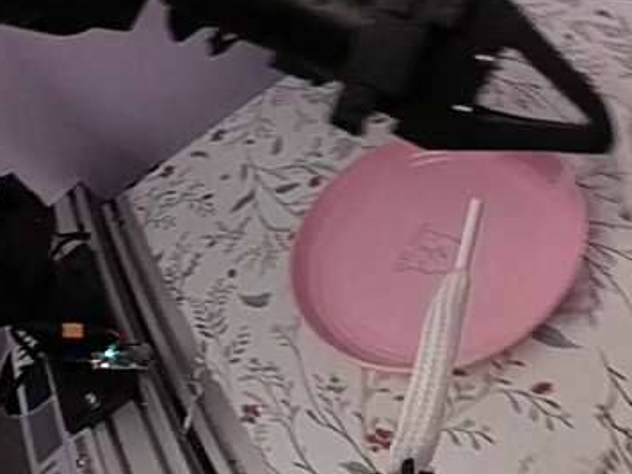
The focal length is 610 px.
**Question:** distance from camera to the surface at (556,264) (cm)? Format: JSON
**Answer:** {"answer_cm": 34.4}

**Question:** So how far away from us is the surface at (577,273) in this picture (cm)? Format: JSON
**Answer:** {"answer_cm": 34.9}

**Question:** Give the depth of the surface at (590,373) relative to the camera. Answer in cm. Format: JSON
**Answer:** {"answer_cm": 30.8}

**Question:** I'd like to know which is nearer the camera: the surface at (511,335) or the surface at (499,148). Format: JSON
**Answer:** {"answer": "surface at (499,148)"}

